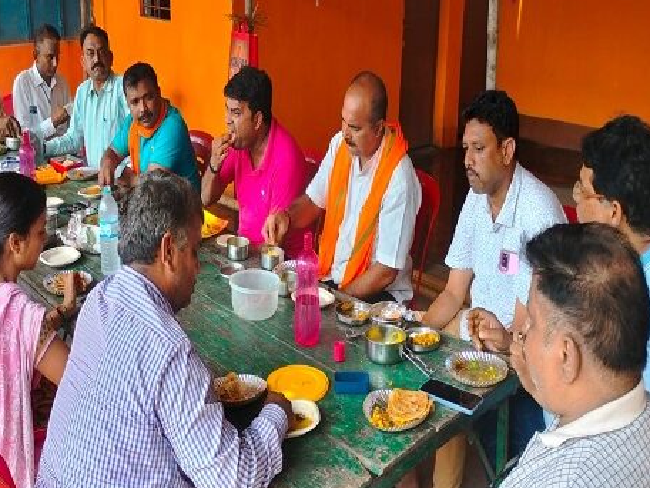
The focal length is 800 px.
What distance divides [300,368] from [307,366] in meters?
0.03

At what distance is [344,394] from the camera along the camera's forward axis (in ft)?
7.57

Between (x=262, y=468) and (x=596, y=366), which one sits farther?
(x=262, y=468)

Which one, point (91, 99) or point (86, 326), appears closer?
point (86, 326)

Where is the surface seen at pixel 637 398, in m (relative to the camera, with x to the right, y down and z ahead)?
(0.56, 0.28, 1.46)

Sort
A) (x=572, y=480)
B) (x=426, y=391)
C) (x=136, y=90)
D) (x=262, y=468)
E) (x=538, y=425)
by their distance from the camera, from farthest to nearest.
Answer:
(x=136, y=90) > (x=538, y=425) > (x=426, y=391) > (x=262, y=468) > (x=572, y=480)

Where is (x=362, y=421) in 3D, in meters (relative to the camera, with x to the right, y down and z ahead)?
(0.10, 0.48, 2.18)

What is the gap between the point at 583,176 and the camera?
238cm

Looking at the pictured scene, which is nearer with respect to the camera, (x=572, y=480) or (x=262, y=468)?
(x=572, y=480)

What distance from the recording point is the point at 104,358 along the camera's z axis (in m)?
1.78

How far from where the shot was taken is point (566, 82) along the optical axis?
876 cm

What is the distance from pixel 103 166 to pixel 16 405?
2360 millimetres

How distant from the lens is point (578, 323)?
1434 mm

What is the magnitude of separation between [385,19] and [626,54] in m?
2.62

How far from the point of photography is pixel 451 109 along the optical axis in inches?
338

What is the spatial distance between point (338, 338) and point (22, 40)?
19.1 feet

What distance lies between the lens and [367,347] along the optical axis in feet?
8.30

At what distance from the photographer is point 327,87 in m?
7.04

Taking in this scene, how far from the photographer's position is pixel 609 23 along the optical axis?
8.27m

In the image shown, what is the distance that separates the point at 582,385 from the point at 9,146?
14.2 feet

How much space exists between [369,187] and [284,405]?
1.52 meters

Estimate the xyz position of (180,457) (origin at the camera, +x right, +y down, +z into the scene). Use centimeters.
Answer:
(-33, 48, 178)

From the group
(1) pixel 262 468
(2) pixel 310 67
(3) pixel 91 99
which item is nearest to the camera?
(1) pixel 262 468
